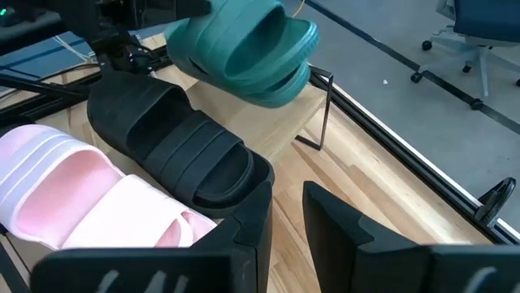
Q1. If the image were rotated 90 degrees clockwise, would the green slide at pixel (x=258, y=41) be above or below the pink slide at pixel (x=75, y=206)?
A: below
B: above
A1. A

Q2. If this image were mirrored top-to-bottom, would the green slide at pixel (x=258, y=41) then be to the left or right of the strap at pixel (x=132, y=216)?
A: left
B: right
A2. B

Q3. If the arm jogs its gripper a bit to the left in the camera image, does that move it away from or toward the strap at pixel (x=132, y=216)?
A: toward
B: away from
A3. A

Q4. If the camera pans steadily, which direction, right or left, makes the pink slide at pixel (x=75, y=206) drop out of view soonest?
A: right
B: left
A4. A

